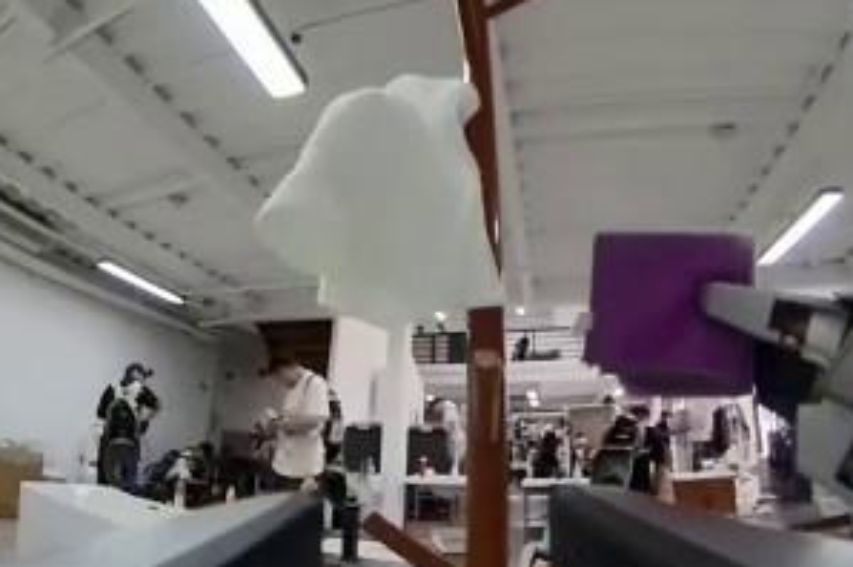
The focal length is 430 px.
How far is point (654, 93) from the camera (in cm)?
205.4
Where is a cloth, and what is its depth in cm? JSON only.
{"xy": [379, 210], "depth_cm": 33.4}
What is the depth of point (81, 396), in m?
3.816
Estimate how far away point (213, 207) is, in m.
3.255
